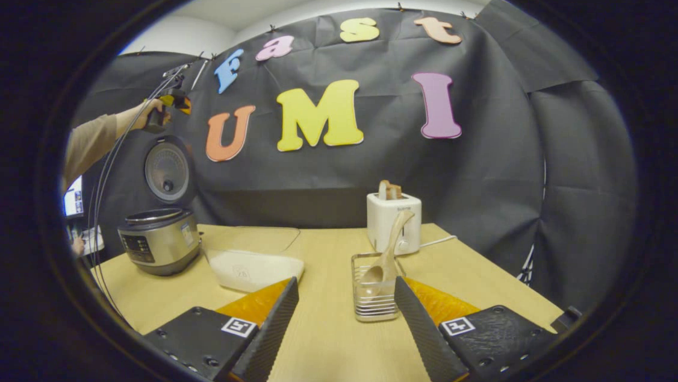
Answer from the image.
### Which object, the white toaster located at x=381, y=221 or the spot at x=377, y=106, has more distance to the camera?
the spot at x=377, y=106

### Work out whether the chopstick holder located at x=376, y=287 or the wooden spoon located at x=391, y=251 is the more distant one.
the wooden spoon

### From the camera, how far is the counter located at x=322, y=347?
17.9 cm

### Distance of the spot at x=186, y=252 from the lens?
37.8 cm

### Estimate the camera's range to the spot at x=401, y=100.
63.3 cm

